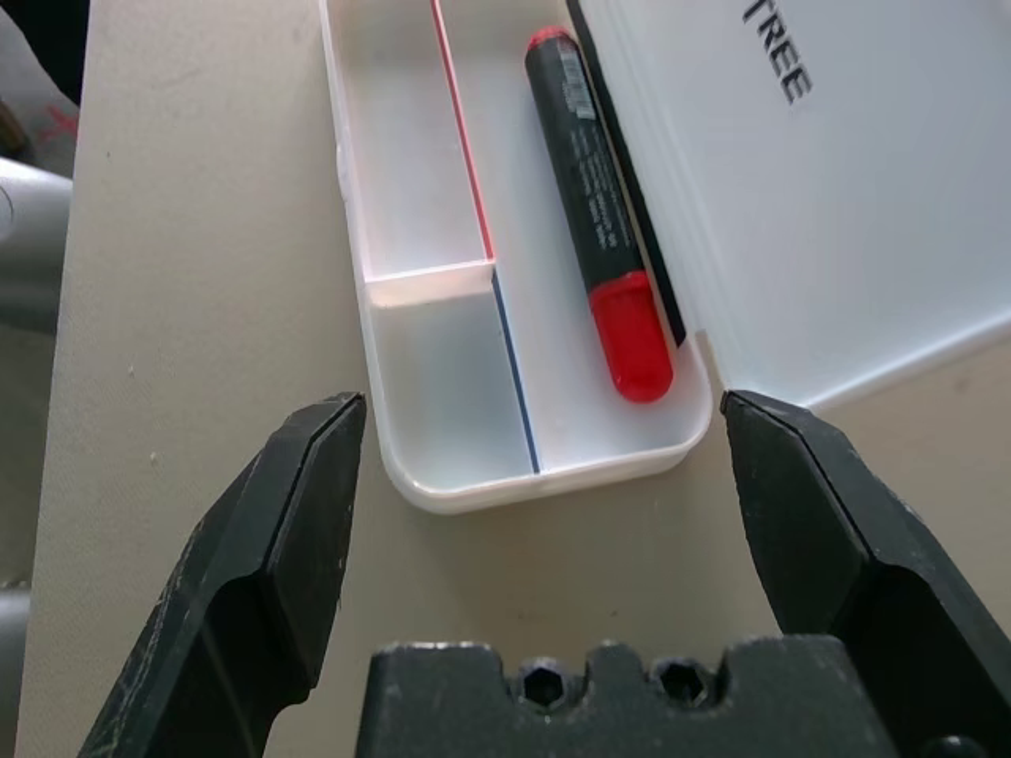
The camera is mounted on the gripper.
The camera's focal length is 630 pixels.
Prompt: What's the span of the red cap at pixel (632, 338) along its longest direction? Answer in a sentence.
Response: The real-world length of the red cap at pixel (632, 338) comes to approximately 3.5 centimetres.

